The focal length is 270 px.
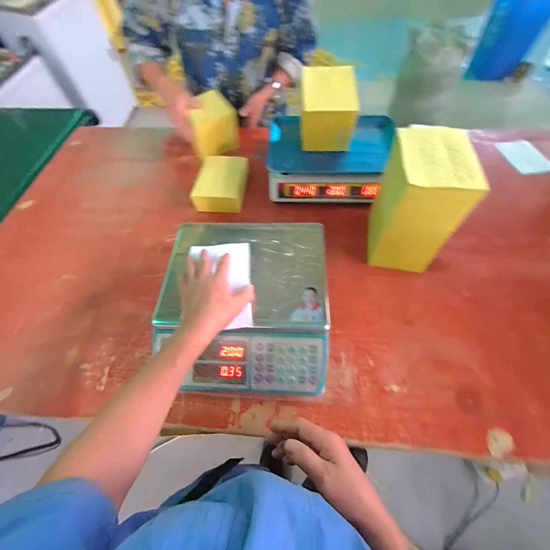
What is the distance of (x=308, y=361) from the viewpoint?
1.449 feet

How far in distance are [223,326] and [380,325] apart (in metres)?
0.31

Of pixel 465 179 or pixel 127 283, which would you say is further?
pixel 127 283

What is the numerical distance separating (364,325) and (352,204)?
0.34 metres

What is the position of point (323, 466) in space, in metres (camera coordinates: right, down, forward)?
(0.057, 0.224, 0.311)

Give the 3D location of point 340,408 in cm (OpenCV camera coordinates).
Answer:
(11.2, 22.8, 45.4)

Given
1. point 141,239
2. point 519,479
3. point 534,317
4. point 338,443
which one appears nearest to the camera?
point 338,443

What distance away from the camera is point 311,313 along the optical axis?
440 mm

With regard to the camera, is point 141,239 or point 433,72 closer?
point 141,239

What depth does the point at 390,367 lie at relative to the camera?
0.49 metres

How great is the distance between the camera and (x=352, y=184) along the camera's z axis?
2.138 ft

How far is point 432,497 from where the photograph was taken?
111.0 cm

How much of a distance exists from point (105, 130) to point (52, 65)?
150.9 cm

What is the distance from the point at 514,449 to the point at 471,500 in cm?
95.3

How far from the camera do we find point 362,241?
2.047ft

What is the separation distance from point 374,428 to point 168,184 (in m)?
0.77

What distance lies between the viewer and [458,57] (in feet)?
5.39

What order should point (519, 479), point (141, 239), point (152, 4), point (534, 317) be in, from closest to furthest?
point (534, 317)
point (141, 239)
point (152, 4)
point (519, 479)

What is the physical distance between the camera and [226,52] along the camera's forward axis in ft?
2.70

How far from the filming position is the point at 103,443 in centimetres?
29.5

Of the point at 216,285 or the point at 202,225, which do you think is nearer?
the point at 216,285

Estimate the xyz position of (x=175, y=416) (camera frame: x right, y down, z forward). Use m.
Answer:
(-0.173, 0.248, 0.465)

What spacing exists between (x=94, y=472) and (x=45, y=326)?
40.8 centimetres
